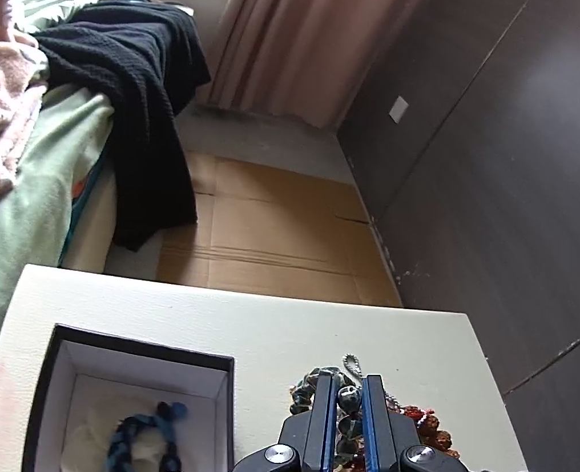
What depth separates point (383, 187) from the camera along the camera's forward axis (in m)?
1.205

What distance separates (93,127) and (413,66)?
1.119 metres

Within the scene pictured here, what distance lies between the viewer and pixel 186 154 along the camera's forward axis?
1193 mm

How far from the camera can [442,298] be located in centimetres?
82.9

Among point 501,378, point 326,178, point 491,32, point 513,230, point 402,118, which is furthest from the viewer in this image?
point 326,178

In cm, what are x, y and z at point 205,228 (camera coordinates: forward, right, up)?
(95.8, -23.5, 2.4)

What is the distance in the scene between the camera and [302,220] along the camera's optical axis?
112.0 centimetres

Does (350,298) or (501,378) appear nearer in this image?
(501,378)

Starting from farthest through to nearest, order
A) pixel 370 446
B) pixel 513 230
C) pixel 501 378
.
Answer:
pixel 513 230
pixel 501 378
pixel 370 446

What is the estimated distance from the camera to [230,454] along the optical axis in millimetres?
142

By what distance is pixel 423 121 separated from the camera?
40.99 inches

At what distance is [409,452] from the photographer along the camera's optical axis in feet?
0.226

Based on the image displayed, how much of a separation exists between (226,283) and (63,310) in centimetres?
63.9

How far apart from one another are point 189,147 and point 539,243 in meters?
1.130

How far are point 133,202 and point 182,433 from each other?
0.620m

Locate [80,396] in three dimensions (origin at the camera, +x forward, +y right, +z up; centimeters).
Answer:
(17.4, -13.5, -9.1)

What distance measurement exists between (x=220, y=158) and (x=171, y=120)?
55.8 centimetres

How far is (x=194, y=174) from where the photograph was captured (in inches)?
44.25

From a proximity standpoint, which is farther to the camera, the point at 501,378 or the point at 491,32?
the point at 491,32

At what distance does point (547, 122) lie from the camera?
595 millimetres

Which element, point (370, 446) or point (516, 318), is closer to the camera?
point (370, 446)

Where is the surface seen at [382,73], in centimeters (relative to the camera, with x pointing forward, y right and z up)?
(135.4, 36.2, 70.7)

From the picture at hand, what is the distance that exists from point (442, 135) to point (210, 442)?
0.998m
